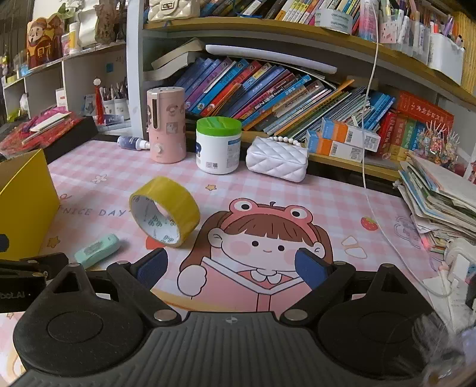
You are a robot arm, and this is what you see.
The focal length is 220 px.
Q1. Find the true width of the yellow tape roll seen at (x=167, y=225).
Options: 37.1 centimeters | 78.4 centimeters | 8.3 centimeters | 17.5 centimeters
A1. 8.3 centimeters

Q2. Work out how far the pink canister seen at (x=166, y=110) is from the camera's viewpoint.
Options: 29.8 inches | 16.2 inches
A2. 16.2 inches

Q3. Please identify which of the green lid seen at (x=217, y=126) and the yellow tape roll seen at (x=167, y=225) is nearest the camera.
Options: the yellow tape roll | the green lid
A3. the yellow tape roll

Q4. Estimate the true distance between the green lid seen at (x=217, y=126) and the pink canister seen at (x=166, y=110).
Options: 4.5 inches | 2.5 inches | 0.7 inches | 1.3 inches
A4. 4.5 inches

